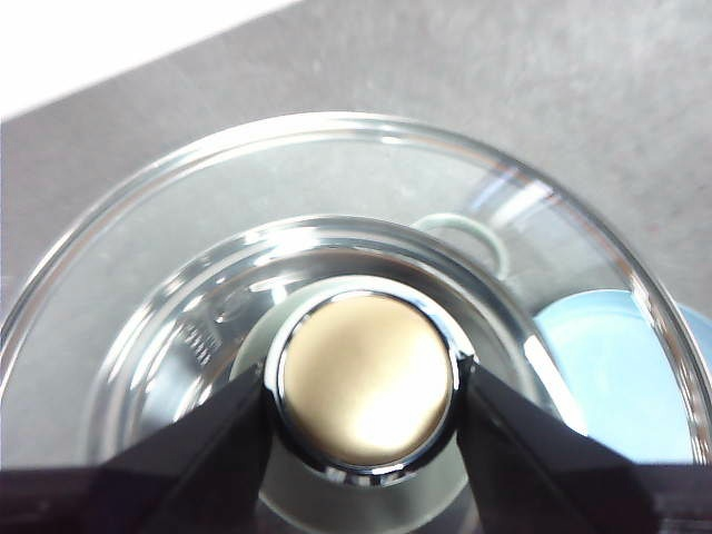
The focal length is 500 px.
What depth would a depth sensor at the camera report for the point at [563, 29]? Use centimetres. Estimated at 71.5 centimeters.
Tell me how far into the scene the point at [299, 516] sits, measured from the camera. Use centimetres. Close to 11.6 centimeters.
Guess how far the point at [665, 417] is from the lens. Use centimetres. 39.8 centimeters.
Checking: how far is the point at [73, 316] from my camera right now? Use centimetres. 44.5 centimeters.
Find which of the point at [83, 175] and the point at [575, 297] lies farther from the camera. the point at [83, 175]
depth of the point at [501, 130]
Use centimetres. The camera is 59.2 centimeters from the point at [501, 130].
